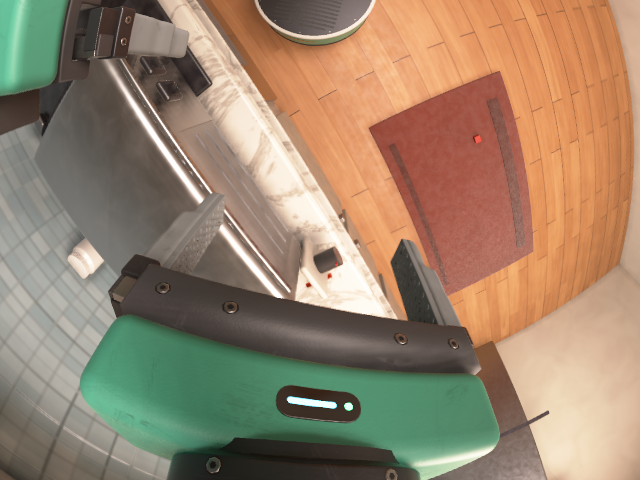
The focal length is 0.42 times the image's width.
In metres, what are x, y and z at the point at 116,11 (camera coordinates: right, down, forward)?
(-0.089, -0.100, 0.063)

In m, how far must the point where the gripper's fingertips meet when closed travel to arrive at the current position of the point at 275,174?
0.553

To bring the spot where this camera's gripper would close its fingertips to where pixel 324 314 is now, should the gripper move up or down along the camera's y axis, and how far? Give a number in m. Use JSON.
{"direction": "down", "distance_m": 0.028}

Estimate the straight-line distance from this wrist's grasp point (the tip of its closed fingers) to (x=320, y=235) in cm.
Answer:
61.0

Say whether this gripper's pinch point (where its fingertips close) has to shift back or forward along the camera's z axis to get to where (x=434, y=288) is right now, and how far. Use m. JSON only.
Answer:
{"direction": "back", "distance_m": 0.039}

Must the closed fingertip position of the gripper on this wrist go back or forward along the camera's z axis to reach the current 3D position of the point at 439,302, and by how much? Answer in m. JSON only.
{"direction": "back", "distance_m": 0.048}

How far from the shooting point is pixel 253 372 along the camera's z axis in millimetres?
54

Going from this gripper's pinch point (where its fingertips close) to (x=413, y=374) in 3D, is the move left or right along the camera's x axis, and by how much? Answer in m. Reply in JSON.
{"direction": "right", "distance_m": 0.030}

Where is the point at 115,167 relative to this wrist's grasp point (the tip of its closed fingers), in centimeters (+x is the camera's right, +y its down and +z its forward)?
(-38.7, -13.3, 23.6)

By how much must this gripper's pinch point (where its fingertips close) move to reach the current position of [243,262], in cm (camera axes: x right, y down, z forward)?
(-14.4, 5.0, 34.4)

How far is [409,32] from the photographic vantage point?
1.143 meters

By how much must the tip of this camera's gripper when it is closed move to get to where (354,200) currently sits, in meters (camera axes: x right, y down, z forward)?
(0.225, -0.246, 1.538)

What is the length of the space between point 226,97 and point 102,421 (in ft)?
3.100

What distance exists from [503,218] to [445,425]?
7.059 ft

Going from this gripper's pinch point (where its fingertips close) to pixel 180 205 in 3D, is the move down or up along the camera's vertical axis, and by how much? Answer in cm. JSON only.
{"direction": "up", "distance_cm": 5.7}

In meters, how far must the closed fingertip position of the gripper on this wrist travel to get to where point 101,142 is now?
0.495

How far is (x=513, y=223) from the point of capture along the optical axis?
5.673 feet

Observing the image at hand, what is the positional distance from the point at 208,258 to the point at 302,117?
119.3cm

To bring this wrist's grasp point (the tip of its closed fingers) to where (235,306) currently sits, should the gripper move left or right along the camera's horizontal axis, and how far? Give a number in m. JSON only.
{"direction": "left", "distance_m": 0.018}

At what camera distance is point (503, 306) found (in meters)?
2.237
